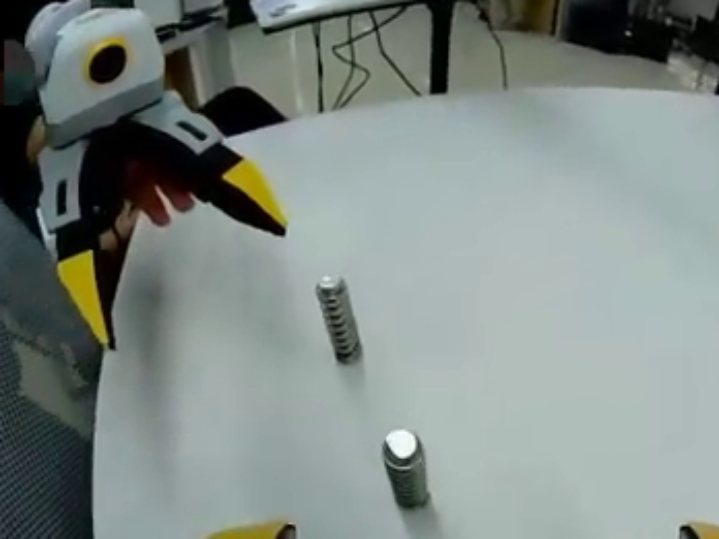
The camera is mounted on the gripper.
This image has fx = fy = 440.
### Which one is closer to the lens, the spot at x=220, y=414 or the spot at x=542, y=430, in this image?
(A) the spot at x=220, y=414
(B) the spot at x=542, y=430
(B) the spot at x=542, y=430

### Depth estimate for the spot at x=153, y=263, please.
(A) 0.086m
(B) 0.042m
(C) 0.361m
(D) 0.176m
(C) 0.361m

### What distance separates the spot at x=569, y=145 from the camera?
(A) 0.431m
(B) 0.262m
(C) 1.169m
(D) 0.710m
(A) 0.431m

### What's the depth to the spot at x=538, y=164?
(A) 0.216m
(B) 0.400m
(B) 0.400m

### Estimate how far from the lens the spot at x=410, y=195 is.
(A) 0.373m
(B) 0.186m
(A) 0.373m

